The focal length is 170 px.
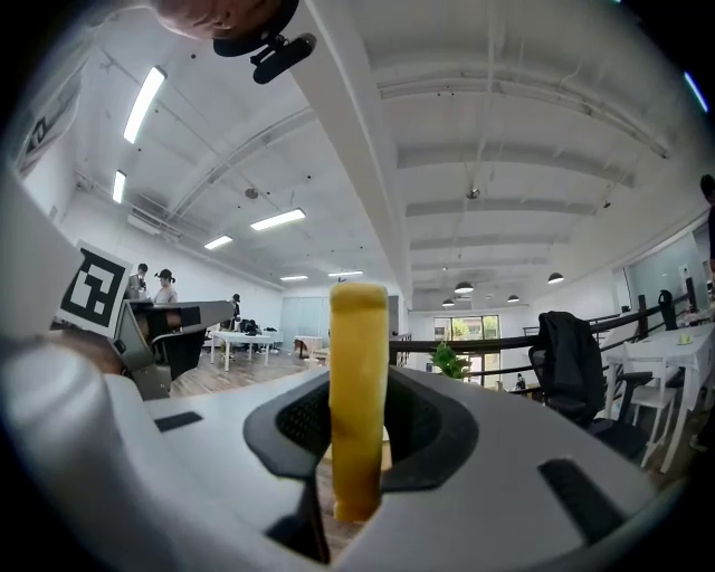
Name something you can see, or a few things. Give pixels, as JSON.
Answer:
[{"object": "bread", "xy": [359, 380]}]

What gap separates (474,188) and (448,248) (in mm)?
3023

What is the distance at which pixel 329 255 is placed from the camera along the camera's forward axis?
233.77 inches

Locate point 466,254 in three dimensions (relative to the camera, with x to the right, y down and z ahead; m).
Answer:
(3.458, -0.998, 4.987)

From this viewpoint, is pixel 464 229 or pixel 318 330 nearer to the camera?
pixel 464 229

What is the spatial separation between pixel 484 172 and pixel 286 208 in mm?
4115

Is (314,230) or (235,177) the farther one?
(314,230)

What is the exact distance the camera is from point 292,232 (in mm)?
4543

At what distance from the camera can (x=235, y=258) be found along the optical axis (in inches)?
201.22

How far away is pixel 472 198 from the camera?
2.003 m

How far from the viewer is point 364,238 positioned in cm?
480.4

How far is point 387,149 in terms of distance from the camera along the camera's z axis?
190.9 centimetres

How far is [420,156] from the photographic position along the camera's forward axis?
7.268 ft

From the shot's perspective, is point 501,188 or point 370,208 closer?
point 370,208

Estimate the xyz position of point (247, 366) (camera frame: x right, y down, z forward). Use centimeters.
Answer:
(-271.3, 197.6, 338.7)

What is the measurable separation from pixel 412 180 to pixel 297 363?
5477mm

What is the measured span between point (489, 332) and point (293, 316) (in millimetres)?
7976

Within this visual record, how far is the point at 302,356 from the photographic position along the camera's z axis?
18.057 feet
